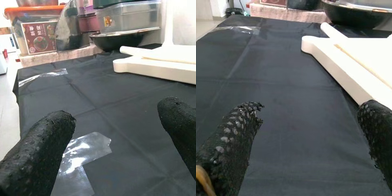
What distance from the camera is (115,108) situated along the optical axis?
34.3 cm

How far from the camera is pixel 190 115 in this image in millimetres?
73

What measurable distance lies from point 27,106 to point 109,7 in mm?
753

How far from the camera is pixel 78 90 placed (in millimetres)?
452

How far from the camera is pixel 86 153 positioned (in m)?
0.235

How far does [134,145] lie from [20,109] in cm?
27.6

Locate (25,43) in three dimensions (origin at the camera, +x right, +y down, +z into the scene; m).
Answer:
(-0.465, -0.350, 1.120)

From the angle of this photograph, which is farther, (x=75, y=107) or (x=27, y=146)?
(x=75, y=107)

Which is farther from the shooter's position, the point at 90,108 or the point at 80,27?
the point at 80,27

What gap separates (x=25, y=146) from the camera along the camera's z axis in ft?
0.215

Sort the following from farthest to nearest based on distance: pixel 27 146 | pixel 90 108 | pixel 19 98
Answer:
1. pixel 19 98
2. pixel 90 108
3. pixel 27 146

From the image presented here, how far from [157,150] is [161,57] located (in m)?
0.369

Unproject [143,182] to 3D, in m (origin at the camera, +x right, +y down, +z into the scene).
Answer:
(0.051, 0.093, 0.184)

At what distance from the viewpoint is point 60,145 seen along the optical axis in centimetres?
8.5

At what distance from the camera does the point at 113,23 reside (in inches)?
36.80

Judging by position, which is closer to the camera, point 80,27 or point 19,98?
point 19,98

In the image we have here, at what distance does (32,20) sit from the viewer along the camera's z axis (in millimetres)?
1080

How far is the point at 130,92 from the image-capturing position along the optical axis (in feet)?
1.338

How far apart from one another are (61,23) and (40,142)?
1.198m

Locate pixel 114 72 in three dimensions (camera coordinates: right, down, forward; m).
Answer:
(0.058, -0.088, 0.574)

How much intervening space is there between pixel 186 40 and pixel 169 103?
91.0 centimetres

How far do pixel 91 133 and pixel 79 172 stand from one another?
7.7cm

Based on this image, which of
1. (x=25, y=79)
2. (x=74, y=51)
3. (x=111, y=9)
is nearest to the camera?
(x=25, y=79)
